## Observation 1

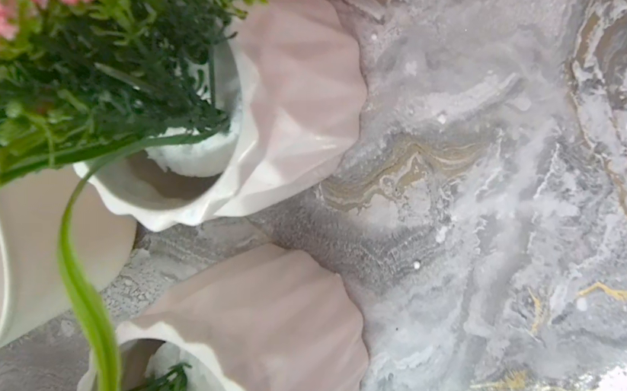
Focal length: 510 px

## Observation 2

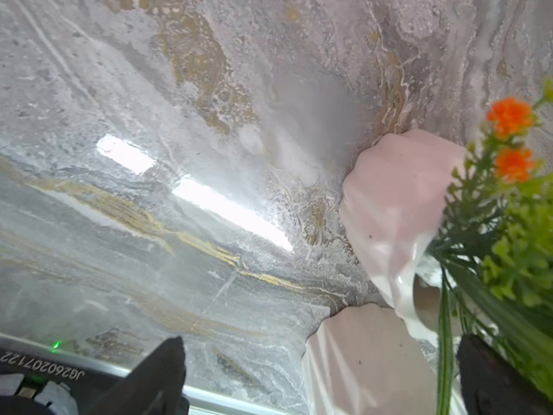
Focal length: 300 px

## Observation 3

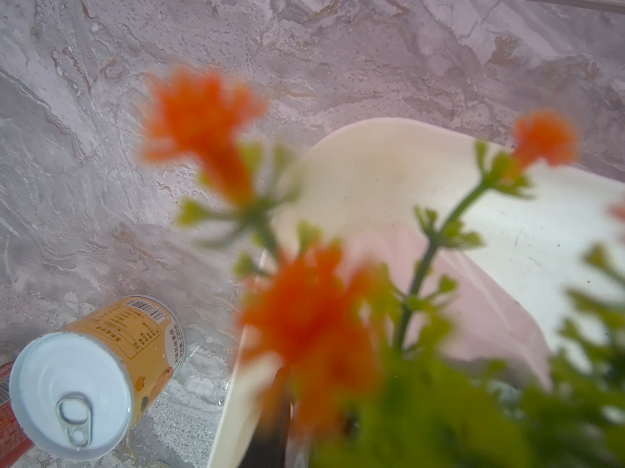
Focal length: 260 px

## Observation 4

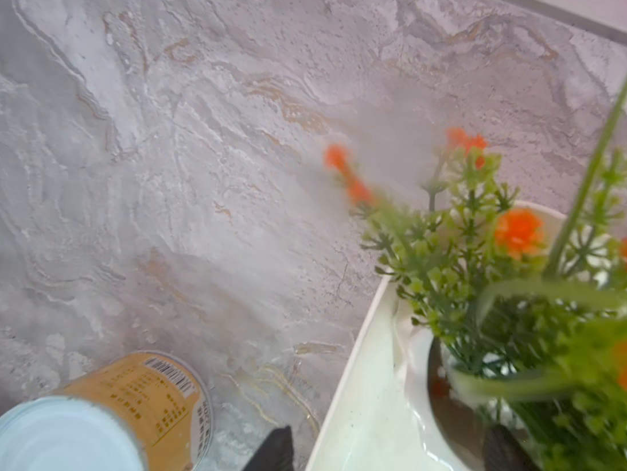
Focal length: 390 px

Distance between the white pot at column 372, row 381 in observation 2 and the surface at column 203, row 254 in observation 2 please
It's about 12.7cm.
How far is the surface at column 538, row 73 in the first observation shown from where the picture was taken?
Somewhere near 18.7cm.
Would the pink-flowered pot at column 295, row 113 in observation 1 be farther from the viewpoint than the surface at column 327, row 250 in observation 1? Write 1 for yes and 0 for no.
0
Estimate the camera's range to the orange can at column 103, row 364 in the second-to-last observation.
Its depth is about 14.7cm.
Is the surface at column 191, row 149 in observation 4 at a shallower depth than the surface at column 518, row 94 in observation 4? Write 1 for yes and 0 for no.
0
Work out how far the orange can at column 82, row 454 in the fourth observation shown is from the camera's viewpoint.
18.4cm, roughly.
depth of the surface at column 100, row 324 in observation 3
The camera is 15.9cm from the surface at column 100, row 324 in observation 3.
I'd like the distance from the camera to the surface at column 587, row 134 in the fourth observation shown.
It's roughly 19.1cm from the lens.
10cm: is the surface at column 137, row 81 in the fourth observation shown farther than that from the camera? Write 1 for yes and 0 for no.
1
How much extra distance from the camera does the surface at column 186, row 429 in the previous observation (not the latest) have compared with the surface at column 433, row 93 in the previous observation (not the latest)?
Estimated 3.6cm.
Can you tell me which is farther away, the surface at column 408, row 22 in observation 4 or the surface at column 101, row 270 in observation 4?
I think the surface at column 101, row 270 in observation 4.
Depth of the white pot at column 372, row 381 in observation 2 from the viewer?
About 19.0cm.
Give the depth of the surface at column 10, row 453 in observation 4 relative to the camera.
About 18.9cm.
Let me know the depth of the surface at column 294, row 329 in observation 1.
Approximately 21.4cm.
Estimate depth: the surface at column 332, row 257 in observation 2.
Close to 21.6cm.
